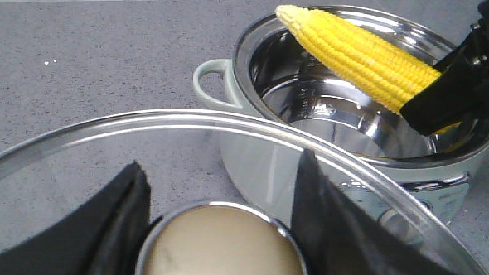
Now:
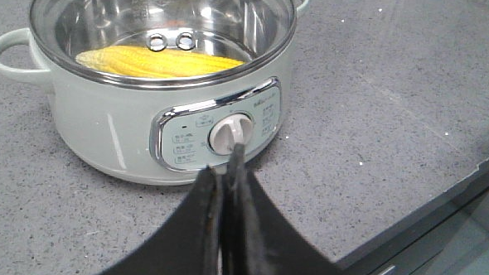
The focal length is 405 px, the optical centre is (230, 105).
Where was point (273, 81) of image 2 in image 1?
[465, 176]
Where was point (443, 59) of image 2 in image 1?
out of view
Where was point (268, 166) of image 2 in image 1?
hidden
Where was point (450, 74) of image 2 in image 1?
out of view
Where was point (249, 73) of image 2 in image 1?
[446, 165]
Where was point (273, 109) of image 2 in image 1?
[456, 203]
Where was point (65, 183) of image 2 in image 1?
hidden
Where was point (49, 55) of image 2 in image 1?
[246, 95]
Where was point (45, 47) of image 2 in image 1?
[244, 87]
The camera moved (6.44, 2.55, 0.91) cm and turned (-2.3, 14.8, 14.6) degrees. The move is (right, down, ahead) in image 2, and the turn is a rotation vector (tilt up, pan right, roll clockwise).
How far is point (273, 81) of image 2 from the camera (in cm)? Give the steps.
In image 1: (465, 176)
Lens distortion: small
Without the rotation = (465, 176) rotated by (2.3, -14.8, -14.6) degrees = (348, 111)
Disparity in x = 348 − 273 = 75 px
Pixels from centre = 348 − 230 = 118 px
Depth = (focal length × move right − pixels from centre × move ahead) ÷ disparity = (405 × 6.44 − 118 × 0.91) ÷ 75 = (2608.2 − 107.38) ÷ 75 = 2500.82 ÷ 75 = 33.3 cm
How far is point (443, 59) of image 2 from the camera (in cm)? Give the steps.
In image 1: out of view, so can't triangulate
Depth by eye ≈ 56.0 cm
